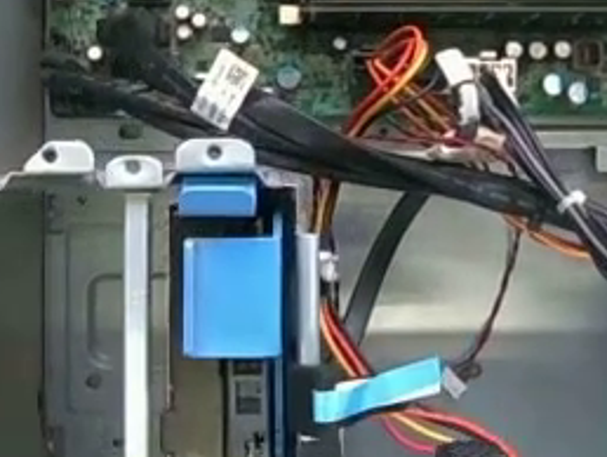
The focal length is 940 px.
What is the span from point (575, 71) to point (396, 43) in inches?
3.18

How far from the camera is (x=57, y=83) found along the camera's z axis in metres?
0.304

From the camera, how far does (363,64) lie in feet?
1.113

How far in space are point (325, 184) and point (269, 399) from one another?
0.098 metres

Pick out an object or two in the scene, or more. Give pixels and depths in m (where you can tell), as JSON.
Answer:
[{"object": "slot wall", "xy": [95, 326], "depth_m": 0.366}, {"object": "light blue flat wire", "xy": [377, 389]}]

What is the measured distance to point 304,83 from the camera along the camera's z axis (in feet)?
1.128

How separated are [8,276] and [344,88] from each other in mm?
135

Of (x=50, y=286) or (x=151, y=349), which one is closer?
(x=151, y=349)

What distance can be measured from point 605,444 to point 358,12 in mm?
194

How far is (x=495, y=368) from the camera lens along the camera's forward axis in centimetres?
37.0

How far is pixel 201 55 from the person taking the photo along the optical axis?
0.343m

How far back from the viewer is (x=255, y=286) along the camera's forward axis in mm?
209

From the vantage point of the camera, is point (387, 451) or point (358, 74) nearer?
point (358, 74)

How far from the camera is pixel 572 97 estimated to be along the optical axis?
13.28 inches

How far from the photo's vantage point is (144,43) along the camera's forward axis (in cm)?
28.9

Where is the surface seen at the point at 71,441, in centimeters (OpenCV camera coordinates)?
(-8.8, 8.0, 36.9)

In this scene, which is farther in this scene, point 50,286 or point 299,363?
point 50,286

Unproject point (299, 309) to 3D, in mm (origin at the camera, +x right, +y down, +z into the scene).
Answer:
(-1, 18, 219)
